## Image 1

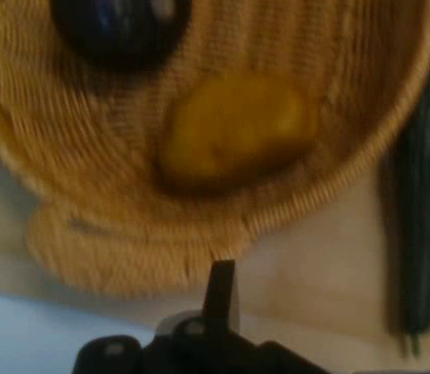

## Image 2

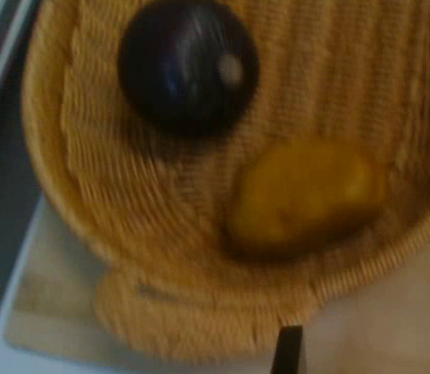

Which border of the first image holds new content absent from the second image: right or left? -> right
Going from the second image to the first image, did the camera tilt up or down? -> down
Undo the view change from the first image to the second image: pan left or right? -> right
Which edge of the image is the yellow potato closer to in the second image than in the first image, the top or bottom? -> bottom
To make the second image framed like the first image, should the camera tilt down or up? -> down
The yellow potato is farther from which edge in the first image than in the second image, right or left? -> right
